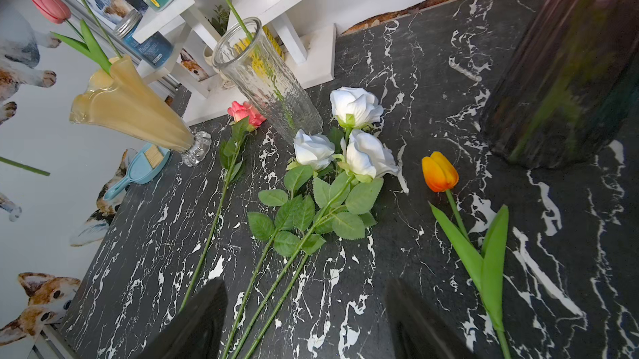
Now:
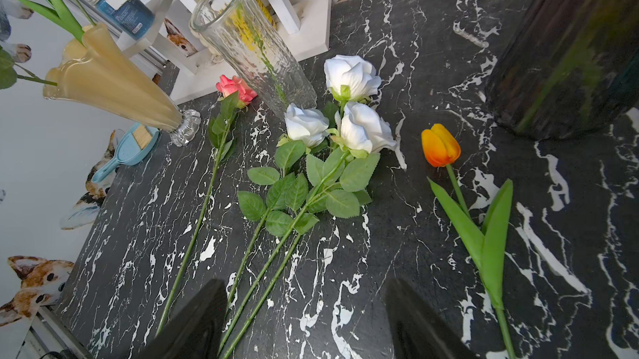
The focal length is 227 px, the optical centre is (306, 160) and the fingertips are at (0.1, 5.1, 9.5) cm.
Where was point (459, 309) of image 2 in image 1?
[462, 330]
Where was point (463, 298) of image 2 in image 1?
[466, 320]
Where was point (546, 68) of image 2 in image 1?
[534, 102]
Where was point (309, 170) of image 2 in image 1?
[316, 192]
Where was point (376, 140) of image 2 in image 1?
[380, 166]
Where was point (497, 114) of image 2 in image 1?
[491, 144]
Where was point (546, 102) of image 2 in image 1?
[535, 134]
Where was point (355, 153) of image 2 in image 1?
[360, 178]
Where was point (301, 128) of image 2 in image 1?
[309, 153]
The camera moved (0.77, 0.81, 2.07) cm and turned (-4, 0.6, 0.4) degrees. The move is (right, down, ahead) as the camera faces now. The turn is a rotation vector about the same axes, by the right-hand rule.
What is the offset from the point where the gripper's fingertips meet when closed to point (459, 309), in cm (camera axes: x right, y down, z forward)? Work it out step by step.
In image 1: (462, 330)
Lens distortion: small
Without the rotation = (462, 330) rotated by (4, -0.6, -0.4) degrees = (452, 304)
Shift in x = 452 - 459 = -7 px, too small to triangulate
Estimated depth ≈ 21.4 cm
Right of the camera ≈ 14.5 cm
Down from the camera ≈ 13.2 cm
From the fingertips = (right, down, depth) - fingertips = (14.5, 13.2, 21.4) - (0.1, 5.1, 9.5) = (14.4, 8.1, 11.9) cm
Between the fingers? no
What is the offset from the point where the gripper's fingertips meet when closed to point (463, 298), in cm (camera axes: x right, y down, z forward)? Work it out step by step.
In image 1: (466, 320)
Lens distortion: small
Without the rotation = (466, 320) rotated by (4, -0.6, -0.4) degrees = (457, 295)
Shift in x = 457 - 463 = -6 px, too small to triangulate
Estimated depth ≈ 21.5 cm
Right of the camera ≈ 15.0 cm
Down from the camera ≈ 12.3 cm
From the fingertips = (right, down, depth) - fingertips = (15.0, 12.3, 21.5) - (0.1, 5.1, 9.5) = (14.9, 7.2, 12.0) cm
Between the fingers? no
